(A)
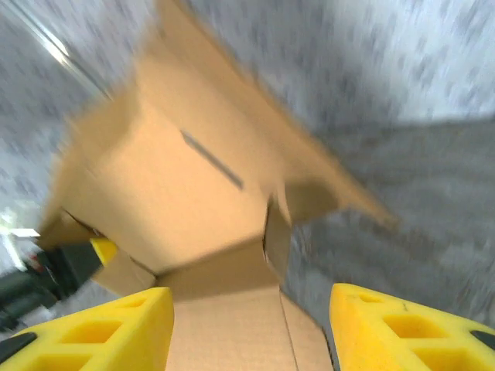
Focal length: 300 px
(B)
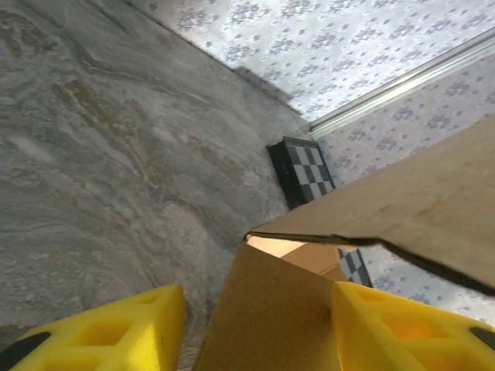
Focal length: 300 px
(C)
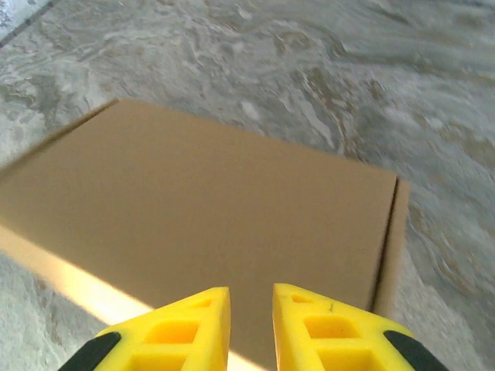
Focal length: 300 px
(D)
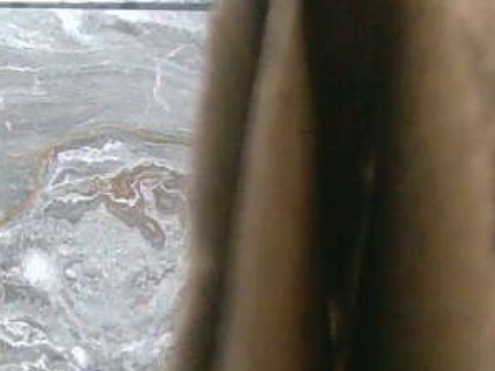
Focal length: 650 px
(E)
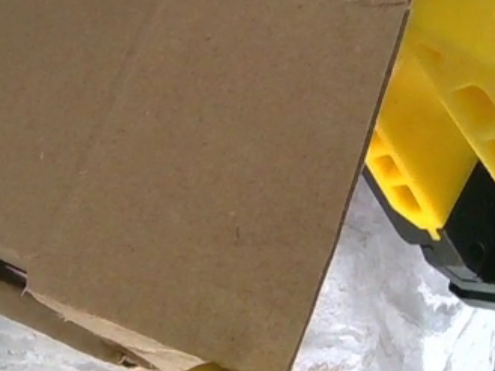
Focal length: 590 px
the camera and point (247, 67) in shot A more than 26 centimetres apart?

Yes

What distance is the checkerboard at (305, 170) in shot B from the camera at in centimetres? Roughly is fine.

61 centimetres

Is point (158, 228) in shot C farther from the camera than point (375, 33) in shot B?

No

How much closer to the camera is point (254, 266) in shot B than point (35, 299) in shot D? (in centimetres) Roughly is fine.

21 centimetres

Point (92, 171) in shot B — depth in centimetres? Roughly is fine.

29 centimetres

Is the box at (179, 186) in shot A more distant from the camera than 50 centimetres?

No

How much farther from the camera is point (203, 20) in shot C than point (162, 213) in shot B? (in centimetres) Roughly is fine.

9 centimetres

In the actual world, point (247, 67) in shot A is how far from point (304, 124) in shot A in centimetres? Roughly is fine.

17 centimetres

